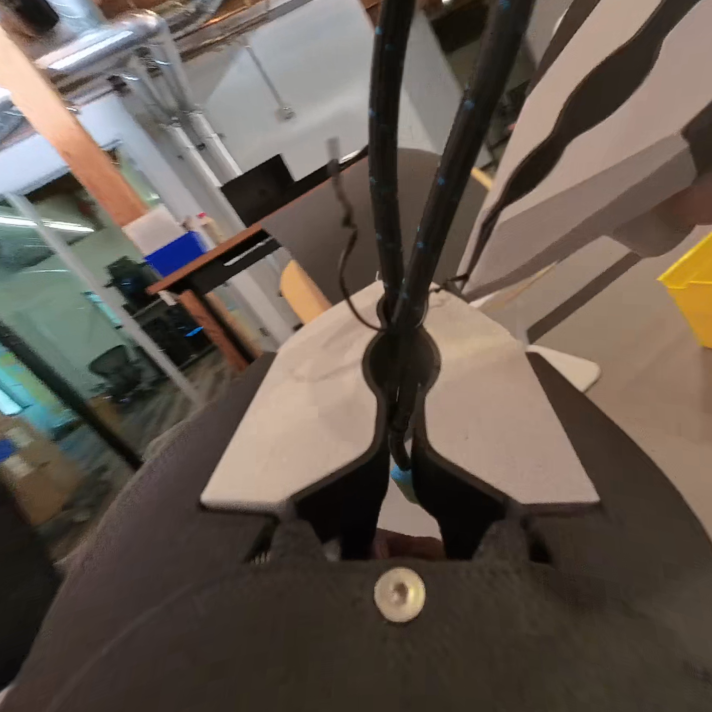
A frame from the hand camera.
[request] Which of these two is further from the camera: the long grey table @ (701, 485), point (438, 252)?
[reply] the long grey table @ (701, 485)
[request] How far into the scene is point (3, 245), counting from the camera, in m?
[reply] ~4.439 metres
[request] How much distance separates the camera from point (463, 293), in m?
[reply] ~0.123 metres
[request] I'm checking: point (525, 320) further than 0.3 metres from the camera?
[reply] yes
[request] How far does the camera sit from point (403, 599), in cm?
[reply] ~5.4 centimetres
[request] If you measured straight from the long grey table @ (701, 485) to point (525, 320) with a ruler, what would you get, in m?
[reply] ~0.428 metres
